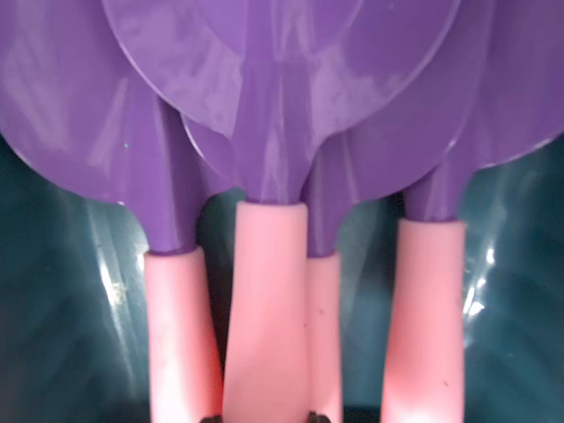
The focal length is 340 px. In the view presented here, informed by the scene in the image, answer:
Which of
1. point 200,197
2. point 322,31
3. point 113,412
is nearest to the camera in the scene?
point 322,31

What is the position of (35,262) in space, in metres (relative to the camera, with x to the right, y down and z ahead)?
(-0.068, 0.013, 0.092)

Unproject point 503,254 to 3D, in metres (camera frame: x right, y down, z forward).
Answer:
(0.073, 0.014, 0.115)

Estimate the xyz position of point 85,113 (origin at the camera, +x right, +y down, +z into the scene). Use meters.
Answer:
(-0.046, -0.021, 0.080)

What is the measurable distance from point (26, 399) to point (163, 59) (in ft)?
0.288

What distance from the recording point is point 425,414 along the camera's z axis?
0.325 feet

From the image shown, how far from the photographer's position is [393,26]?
73 millimetres

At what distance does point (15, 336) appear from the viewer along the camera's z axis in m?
0.084

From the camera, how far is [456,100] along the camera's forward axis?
0.271 ft

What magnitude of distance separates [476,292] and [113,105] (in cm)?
12.6

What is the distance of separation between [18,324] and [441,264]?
114mm

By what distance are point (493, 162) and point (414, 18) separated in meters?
0.042

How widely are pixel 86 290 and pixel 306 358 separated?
0.075 m

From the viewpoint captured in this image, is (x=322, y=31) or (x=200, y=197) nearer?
(x=322, y=31)

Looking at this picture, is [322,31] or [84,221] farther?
[84,221]

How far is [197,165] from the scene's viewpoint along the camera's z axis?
0.299ft

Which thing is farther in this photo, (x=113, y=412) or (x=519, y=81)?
(x=113, y=412)

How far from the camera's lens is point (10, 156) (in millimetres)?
86

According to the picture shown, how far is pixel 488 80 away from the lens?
86mm

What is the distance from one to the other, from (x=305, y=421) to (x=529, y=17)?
0.101 metres

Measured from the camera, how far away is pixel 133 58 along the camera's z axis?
0.238 ft

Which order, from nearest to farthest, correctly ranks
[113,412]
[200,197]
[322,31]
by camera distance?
[322,31] < [200,197] < [113,412]

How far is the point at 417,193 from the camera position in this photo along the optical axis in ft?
0.315
